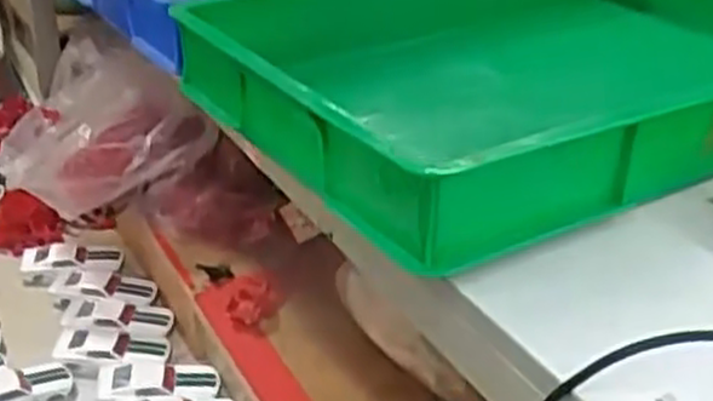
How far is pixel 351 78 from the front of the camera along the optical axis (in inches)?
32.69

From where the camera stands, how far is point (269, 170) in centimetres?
73.1

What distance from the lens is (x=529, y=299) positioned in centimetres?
57.8

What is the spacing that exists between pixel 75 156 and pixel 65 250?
0.717ft

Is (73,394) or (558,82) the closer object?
(558,82)

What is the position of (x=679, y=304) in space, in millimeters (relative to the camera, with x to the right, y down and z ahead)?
(189, 60, 572)

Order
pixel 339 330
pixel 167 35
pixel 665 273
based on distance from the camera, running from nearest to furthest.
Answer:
pixel 665 273, pixel 167 35, pixel 339 330

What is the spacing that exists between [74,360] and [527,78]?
22.59 inches

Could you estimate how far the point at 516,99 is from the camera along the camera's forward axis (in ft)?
2.673

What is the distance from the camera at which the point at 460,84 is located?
2.790 feet

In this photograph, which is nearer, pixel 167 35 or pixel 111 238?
pixel 167 35

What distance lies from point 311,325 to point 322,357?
52mm

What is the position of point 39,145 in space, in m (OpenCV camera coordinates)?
(-0.363, -0.062, 1.008)

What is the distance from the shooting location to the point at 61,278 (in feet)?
3.713

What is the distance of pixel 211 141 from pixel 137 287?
0.698 ft

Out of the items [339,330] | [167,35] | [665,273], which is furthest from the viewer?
[339,330]

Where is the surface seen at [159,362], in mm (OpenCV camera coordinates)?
(-222, 182, 1018)

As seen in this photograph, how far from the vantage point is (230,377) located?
970mm

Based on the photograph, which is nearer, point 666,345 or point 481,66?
point 666,345

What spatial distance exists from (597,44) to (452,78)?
137mm

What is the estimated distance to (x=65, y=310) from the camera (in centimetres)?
108.1

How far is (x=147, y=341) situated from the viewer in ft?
3.420

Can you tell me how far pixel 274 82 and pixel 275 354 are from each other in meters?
0.382
